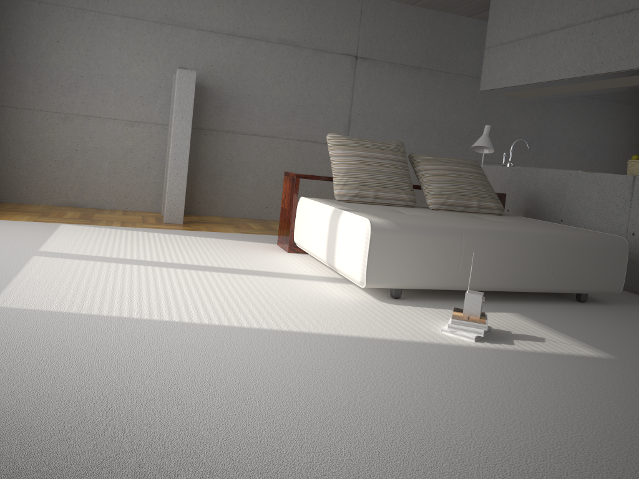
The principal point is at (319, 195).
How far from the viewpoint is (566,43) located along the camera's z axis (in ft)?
18.9

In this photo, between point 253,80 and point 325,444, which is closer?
point 325,444

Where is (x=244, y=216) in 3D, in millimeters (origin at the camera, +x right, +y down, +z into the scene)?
(-986, 280, 7233)

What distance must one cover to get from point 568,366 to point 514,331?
520mm

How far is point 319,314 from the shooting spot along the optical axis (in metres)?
3.08

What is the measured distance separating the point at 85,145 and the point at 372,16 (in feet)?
13.4

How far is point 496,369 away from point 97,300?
2023 millimetres

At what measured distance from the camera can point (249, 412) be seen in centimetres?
183

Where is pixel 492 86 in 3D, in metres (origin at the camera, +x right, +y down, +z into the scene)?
(2.17, -1.36, 6.90)

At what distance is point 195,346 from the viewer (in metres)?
2.39

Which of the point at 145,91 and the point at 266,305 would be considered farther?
the point at 145,91

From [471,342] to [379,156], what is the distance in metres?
2.40

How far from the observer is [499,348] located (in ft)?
9.22

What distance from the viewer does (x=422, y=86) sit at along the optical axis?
25.8 feet

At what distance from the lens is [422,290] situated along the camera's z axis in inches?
156

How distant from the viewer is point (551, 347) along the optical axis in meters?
2.92

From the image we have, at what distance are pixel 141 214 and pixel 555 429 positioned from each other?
5.44m

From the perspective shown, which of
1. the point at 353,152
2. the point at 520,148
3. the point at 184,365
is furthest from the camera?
the point at 520,148

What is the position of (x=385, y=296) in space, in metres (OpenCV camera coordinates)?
(0.44, 0.67, 3.68)

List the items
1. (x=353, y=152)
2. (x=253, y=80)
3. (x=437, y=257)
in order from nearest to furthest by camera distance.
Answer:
(x=437, y=257) < (x=353, y=152) < (x=253, y=80)

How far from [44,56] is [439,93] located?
516 centimetres

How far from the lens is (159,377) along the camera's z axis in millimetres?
2029

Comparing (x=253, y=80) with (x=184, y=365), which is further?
(x=253, y=80)
